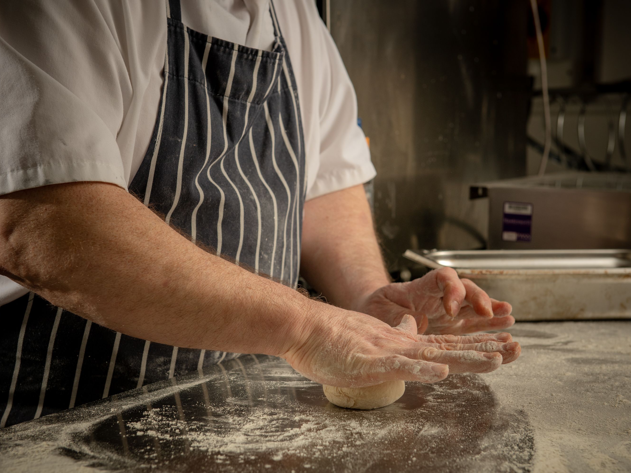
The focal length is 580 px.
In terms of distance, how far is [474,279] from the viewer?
4.04 feet

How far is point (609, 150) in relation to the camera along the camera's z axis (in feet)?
8.72

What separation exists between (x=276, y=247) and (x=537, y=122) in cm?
232

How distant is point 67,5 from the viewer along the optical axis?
0.72m

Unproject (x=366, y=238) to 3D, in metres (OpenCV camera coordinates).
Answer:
(0.11, 0.00, 1.28)

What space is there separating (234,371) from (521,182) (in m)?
1.41

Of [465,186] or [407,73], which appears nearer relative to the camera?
[407,73]

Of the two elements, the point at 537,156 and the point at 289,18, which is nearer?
the point at 289,18

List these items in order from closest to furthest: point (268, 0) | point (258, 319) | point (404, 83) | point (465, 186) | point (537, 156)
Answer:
1. point (258, 319)
2. point (268, 0)
3. point (404, 83)
4. point (465, 186)
5. point (537, 156)

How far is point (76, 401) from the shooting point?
3.03 feet

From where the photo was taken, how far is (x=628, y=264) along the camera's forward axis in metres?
1.47

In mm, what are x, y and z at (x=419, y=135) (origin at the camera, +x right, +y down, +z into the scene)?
(323, -314, 1787)

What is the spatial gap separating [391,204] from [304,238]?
19.3 inches

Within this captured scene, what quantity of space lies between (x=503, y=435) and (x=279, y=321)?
1.01 ft

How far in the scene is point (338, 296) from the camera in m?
1.20

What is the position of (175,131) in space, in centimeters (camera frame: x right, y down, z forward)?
(-22, -17, 91)

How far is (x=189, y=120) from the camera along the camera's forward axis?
36.9 inches

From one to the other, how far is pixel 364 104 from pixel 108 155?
102cm

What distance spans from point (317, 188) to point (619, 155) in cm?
217

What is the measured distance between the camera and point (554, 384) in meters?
0.87

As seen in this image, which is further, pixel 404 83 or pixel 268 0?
pixel 404 83

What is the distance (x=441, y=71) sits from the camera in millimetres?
1835

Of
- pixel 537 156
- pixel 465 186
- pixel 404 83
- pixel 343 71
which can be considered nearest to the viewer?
pixel 343 71
